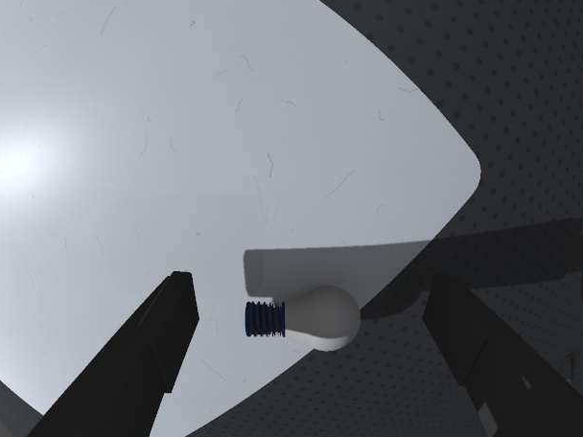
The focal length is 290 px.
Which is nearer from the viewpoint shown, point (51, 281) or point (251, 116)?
point (251, 116)

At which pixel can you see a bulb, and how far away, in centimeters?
[308, 318], 9.5 centimeters

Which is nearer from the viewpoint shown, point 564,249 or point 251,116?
point 251,116

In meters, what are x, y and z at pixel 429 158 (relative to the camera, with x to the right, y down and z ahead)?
(0.049, -0.021, 0.095)

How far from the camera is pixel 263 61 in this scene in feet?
0.275

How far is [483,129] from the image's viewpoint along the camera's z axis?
0.300 ft

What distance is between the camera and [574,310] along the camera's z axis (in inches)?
5.13

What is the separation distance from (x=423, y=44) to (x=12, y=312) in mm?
263

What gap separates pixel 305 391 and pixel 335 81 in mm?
146

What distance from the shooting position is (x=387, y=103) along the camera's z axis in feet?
0.291

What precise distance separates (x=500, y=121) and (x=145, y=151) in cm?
13.3

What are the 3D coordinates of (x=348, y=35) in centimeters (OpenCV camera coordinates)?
(1.8, -5.8, 8.1)

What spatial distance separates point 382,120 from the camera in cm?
9.1

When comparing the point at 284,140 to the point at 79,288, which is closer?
the point at 284,140

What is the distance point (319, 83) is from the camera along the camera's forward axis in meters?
0.087

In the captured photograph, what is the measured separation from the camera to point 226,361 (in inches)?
5.10

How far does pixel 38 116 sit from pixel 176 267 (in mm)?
90

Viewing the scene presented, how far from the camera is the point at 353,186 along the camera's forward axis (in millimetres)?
99
